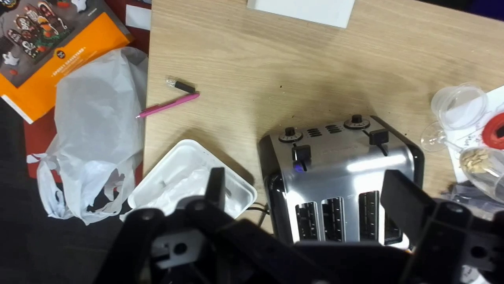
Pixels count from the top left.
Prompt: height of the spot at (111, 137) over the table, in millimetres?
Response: Relative to the table, the height of the spot at (111, 137) is 28 millimeters.

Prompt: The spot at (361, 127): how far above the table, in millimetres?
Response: Measured up from the table, the spot at (361, 127) is at 69 millimeters.

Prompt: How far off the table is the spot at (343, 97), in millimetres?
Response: Relative to the table, the height of the spot at (343, 97) is 0 millimeters.

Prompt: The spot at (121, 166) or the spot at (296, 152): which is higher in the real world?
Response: Of the spot at (121, 166) and the spot at (296, 152), the spot at (296, 152) is higher.

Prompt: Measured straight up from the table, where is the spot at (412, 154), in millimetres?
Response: The spot at (412, 154) is 180 millimeters above the table.

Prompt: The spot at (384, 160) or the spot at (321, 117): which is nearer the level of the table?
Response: Of the spot at (384, 160) and the spot at (321, 117), the spot at (321, 117) is lower.

